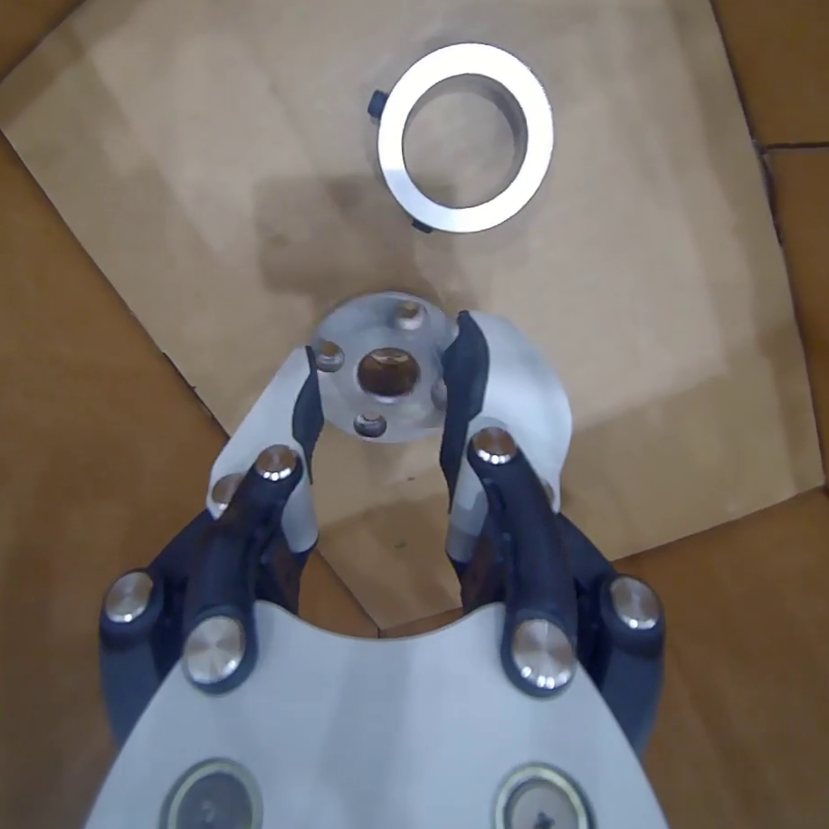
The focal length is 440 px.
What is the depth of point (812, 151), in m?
0.106
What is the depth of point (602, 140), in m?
0.127
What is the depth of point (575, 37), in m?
0.118
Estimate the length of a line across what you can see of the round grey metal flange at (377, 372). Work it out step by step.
True span ≈ 5.1 cm
Edge pixels: (370, 440), (387, 292)
Span in the image = √((387 − 370)² + (440 − 292)²) = 149 px
